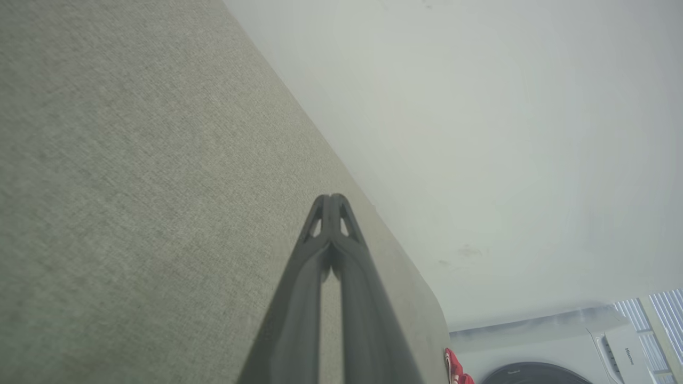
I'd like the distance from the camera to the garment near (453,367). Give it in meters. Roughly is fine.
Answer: The depth is 0.51 meters.
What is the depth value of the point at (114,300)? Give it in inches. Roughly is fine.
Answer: 5 inches or so.
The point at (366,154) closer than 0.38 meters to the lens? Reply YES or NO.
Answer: NO.
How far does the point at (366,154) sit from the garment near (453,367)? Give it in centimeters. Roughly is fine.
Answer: Looks like 51 centimeters.
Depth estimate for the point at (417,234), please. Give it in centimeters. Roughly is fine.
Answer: Roughly 85 centimeters.
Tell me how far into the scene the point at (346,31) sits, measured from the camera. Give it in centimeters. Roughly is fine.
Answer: I'd say 53 centimeters.
